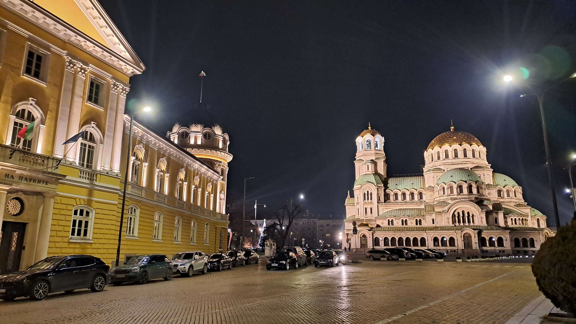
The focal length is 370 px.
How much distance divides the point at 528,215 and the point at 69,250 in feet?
272

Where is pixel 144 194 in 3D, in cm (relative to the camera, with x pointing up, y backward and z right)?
(-232, -2616, -1023)

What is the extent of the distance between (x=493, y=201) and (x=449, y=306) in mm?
75403

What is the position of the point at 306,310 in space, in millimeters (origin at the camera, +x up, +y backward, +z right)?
(-4118, -10172, 509)

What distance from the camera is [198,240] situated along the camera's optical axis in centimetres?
3688

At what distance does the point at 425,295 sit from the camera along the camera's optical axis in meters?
13.4

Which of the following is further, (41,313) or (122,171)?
(122,171)

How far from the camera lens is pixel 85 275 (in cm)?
1434

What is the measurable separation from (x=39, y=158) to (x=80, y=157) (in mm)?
3488

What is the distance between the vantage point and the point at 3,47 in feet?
53.9

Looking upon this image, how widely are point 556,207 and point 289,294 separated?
38.6ft

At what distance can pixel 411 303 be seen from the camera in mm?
11531

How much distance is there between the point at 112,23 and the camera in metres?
22.1

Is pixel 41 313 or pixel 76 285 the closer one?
pixel 41 313

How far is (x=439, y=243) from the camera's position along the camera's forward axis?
70625mm

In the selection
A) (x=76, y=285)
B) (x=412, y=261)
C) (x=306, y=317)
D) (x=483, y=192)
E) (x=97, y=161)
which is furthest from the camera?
(x=483, y=192)

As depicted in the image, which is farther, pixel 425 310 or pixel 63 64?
pixel 63 64

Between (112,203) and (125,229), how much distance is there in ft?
10.0

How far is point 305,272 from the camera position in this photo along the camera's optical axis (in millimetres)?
25125

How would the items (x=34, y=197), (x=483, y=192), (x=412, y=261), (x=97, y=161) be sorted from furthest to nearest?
(x=483, y=192)
(x=412, y=261)
(x=97, y=161)
(x=34, y=197)

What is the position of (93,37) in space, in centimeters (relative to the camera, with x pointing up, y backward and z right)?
(734, -2162, -1147)

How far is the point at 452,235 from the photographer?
6850 cm

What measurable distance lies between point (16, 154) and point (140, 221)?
434 inches
